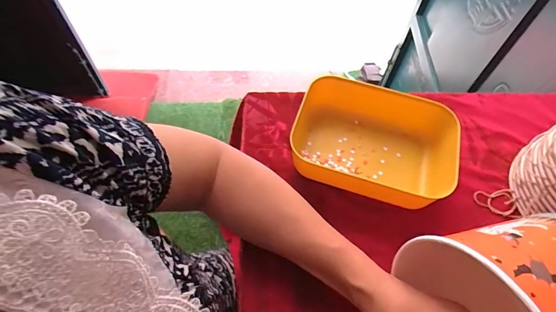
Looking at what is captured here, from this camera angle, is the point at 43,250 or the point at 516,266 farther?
the point at 516,266

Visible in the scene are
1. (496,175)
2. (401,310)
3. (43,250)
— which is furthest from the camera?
(496,175)

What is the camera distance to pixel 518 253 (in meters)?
0.239

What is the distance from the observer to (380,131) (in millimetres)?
454

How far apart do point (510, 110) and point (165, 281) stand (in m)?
0.524

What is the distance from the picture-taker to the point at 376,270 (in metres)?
0.302

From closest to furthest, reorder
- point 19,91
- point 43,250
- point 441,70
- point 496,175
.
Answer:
point 43,250, point 19,91, point 496,175, point 441,70

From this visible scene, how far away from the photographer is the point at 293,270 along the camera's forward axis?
355mm

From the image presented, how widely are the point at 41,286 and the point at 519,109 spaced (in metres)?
0.598

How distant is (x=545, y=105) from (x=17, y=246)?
2.056 feet

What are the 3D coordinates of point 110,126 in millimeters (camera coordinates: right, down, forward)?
(-132, -23, 261)

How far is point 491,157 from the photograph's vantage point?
0.452 m

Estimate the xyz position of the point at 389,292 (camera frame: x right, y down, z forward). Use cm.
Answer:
(9.7, 11.8, 28.8)

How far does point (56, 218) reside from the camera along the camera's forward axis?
18.8 cm

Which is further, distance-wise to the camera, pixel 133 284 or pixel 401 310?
pixel 401 310

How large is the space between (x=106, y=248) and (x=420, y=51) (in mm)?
1266

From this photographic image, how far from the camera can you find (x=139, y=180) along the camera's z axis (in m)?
0.262

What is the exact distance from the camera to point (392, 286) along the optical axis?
0.292m

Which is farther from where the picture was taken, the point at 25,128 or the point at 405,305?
the point at 405,305

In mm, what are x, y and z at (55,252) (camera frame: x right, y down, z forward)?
(-124, 54, 185)

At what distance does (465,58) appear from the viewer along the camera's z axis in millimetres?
1075

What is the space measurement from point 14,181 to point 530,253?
33.9 cm

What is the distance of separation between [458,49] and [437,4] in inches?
6.66
